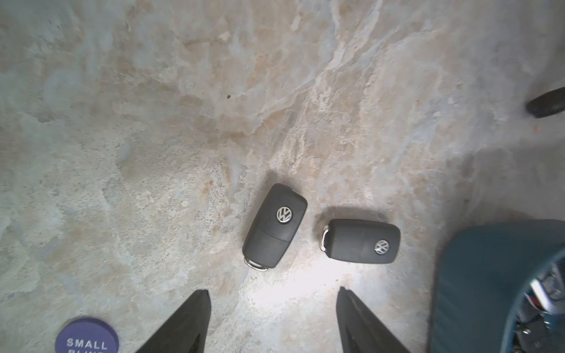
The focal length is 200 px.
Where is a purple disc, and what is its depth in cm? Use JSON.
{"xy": [87, 336], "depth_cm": 16.2}
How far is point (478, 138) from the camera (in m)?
0.174
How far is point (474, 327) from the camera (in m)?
0.151
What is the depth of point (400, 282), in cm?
19.1
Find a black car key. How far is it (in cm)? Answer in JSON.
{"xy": [279, 216], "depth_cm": 15.0}
